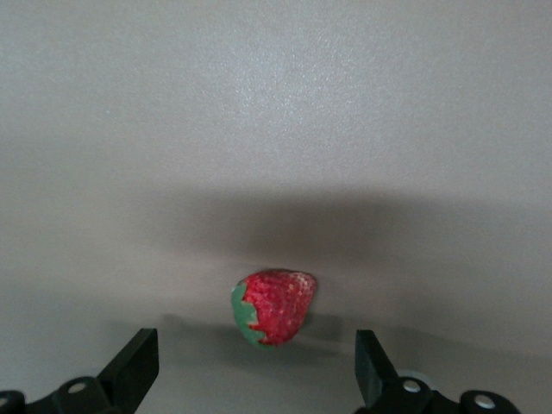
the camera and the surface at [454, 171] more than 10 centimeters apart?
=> yes
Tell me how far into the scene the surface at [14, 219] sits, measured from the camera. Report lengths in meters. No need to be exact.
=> Its depth is about 0.16 meters.
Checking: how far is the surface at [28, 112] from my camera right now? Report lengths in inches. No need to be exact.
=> It's roughly 6 inches from the lens.
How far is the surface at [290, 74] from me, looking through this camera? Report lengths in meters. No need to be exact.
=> It's about 0.14 meters away.
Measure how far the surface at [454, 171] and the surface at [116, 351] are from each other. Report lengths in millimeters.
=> Somewhere around 182 millimeters.
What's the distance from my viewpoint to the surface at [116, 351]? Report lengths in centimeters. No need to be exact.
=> 17 centimeters.
